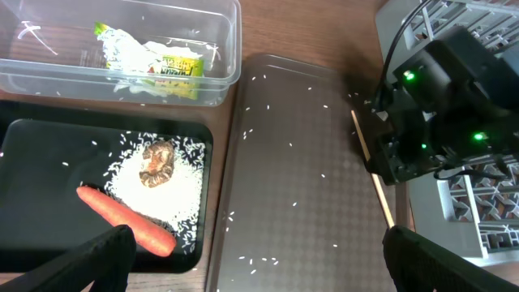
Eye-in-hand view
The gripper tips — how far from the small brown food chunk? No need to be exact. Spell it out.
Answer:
two hundred seventy-three millimetres
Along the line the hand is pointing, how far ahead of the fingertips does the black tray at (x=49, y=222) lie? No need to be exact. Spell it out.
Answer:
one hundred seventy-one millimetres
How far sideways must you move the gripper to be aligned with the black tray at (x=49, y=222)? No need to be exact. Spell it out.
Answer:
two hundred fifty-six millimetres left
